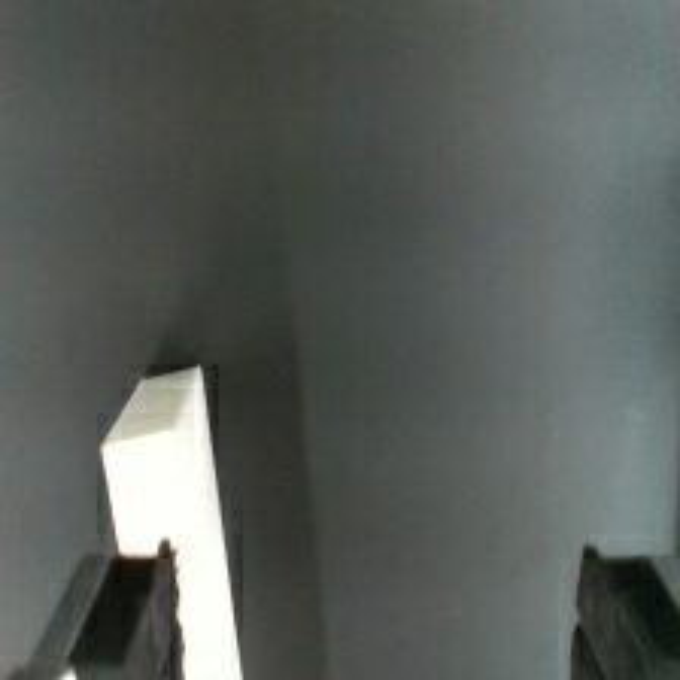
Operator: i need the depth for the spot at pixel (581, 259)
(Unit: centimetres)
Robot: 16.3 centimetres from the camera.
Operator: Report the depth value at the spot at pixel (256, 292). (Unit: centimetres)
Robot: About 16.4 centimetres.
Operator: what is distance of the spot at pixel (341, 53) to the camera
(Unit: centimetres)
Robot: It's roughly 15.2 centimetres from the lens.
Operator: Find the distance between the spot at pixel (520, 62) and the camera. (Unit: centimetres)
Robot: Estimated at 15.3 centimetres.
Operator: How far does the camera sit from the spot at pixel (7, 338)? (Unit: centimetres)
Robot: Looks like 16.6 centimetres.
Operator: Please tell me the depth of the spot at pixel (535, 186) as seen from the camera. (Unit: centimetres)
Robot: Looks like 15.9 centimetres.
